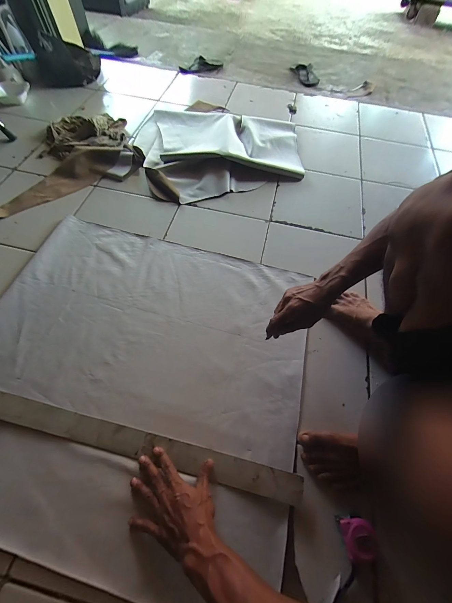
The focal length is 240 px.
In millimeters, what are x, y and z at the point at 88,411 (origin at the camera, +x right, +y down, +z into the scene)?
(-288, 230, 511)

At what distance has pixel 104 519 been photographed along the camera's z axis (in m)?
0.429

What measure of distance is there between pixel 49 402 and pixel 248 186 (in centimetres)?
82.7

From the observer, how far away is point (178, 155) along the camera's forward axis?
0.860 meters

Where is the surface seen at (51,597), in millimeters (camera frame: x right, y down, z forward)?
(-276, 466, 386)

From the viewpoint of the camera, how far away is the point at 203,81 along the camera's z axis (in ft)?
3.829

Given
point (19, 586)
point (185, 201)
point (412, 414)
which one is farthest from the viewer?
point (185, 201)

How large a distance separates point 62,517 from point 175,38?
2.240 metres

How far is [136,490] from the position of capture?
447mm

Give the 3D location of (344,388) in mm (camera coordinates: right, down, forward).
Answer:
(270, 198, 554)

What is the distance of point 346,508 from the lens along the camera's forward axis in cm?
44.4

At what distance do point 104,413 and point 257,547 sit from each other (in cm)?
37.1

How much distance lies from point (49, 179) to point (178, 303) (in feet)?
2.087

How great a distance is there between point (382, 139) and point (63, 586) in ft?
5.020

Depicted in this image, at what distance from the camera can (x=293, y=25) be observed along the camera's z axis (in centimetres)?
174.5

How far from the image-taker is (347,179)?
2.902ft

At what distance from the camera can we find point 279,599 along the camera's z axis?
0.269 m

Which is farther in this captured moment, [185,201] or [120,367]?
[185,201]

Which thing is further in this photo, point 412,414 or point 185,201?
point 185,201

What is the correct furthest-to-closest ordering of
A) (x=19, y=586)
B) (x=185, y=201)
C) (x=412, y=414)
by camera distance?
1. (x=185, y=201)
2. (x=19, y=586)
3. (x=412, y=414)

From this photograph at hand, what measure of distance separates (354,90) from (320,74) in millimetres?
210

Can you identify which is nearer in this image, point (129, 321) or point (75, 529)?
point (75, 529)

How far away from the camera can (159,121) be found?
991 mm
